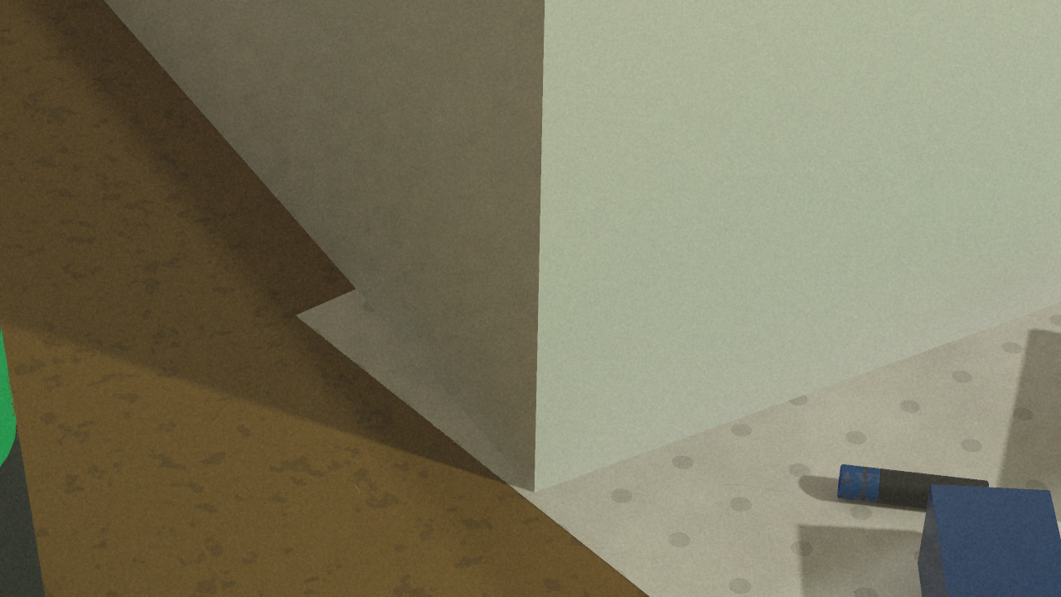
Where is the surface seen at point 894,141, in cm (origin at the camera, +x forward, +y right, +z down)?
(61.9, 11.1, -4.8)

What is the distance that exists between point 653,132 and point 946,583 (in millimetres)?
146

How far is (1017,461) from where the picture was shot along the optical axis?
24.94 inches

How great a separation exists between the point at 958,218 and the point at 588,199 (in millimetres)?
149

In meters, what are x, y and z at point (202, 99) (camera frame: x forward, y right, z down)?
(0.798, -0.128, -0.078)

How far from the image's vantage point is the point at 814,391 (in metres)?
0.661

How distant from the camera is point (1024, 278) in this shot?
0.687 meters

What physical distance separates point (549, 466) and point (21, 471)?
0.163m

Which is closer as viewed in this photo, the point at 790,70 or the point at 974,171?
the point at 790,70

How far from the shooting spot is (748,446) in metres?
0.637

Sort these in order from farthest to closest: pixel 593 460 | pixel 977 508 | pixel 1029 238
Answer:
1. pixel 1029 238
2. pixel 593 460
3. pixel 977 508

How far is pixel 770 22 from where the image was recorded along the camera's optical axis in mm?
568

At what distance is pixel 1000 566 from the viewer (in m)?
0.549

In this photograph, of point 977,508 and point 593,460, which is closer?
point 977,508

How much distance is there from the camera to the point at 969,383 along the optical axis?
666 mm

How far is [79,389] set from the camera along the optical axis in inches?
25.86

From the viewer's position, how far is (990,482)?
0.625 meters

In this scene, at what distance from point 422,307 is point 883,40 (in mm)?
170

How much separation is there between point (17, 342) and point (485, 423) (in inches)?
6.42

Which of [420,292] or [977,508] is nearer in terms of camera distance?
[977,508]

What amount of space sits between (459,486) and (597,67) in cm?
14.6

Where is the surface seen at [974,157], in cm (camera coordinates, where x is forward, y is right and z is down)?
(64.2, 14.0, -4.5)

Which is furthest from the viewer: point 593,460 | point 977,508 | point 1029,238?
point 1029,238
